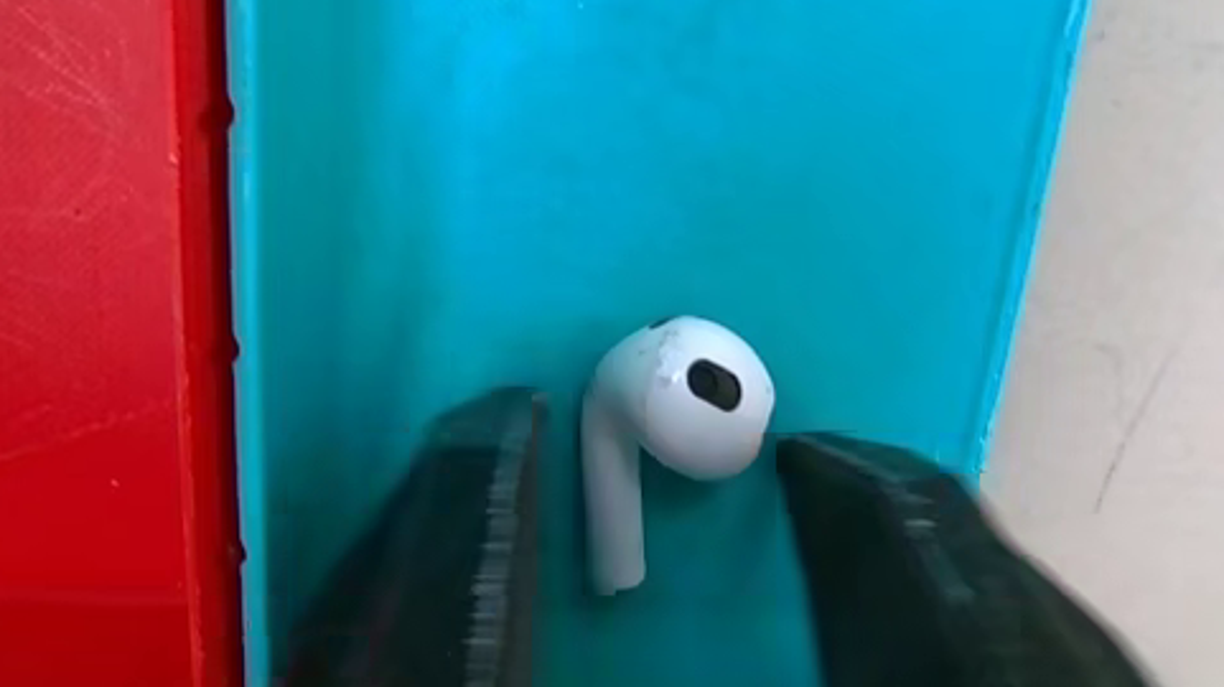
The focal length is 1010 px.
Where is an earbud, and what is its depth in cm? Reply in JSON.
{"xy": [683, 393], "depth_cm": 9.1}
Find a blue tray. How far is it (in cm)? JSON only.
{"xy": [581, 85], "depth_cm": 9.6}
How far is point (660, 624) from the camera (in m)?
0.104
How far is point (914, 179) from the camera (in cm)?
10.1
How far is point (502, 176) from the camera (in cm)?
9.8
